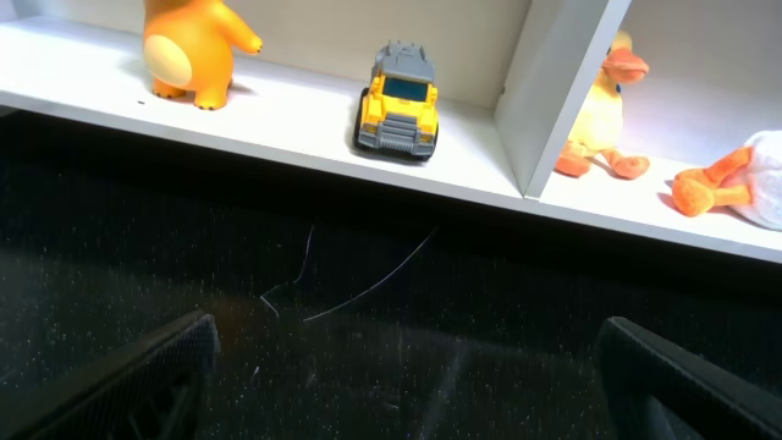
Prompt: Tell me whether the plush duck @ column 593, row 138 is left or right of the end effector. Answer in JSON.
Response: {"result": "right"}

Prompt: Which way in the onboard image, up or down, gets the tool pointing at the probable toy @ column 397, row 120? Answer in JSON.
Response: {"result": "up"}

Prompt: How far forward until the jaws are level with the probable toy @ column 397, row 120 (centimeters)? Answer in JSON.
Response: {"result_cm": 22.0}

